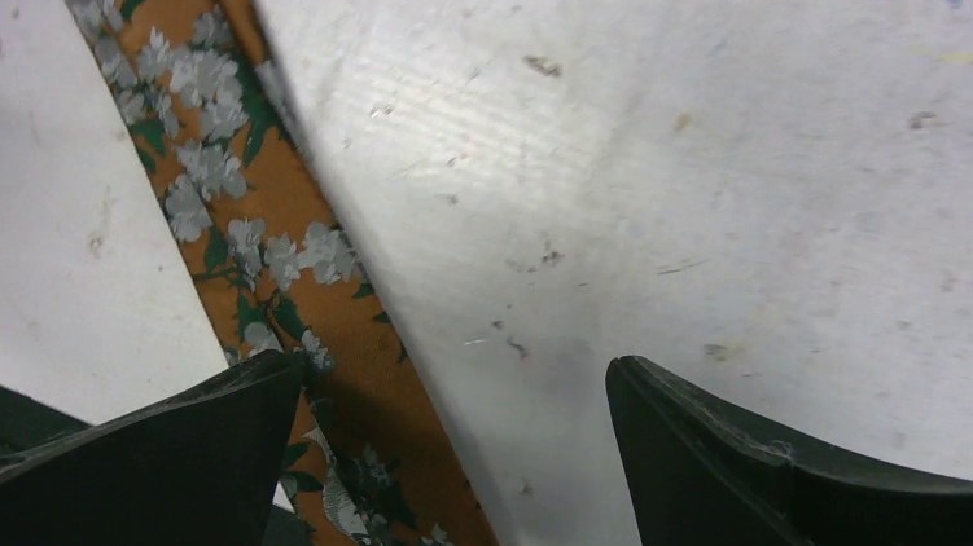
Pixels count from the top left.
the fabric at pixel 375,484 lateral side vs the fingertips: left
camera-to-fabric at pixel 375,484 distance (cm): 16.4
